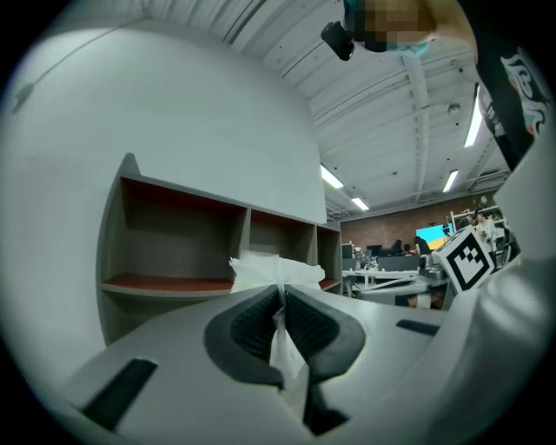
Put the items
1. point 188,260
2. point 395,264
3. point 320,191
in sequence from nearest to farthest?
point 188,260 → point 320,191 → point 395,264

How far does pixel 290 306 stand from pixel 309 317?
0.023 metres

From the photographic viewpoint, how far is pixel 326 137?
1.789m

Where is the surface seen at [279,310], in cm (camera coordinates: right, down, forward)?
(0.1, 7.2, 9.6)

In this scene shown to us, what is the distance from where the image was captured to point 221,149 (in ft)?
1.433

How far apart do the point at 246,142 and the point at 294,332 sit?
24.94 inches

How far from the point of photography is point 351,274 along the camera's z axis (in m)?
2.264

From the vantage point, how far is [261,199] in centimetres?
52.6

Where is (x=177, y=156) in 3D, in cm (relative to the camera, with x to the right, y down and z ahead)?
(-31.9, -21.2, 32.9)

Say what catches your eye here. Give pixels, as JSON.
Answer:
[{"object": "tissue", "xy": [260, 271]}]

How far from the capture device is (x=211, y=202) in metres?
0.291

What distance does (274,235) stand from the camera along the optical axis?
542 millimetres

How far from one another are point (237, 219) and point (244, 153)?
31.4 centimetres

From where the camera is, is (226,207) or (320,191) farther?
(320,191)

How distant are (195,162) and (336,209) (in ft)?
15.520

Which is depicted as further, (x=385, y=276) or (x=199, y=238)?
(x=385, y=276)

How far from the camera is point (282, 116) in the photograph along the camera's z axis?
0.758m

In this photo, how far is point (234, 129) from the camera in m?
0.485
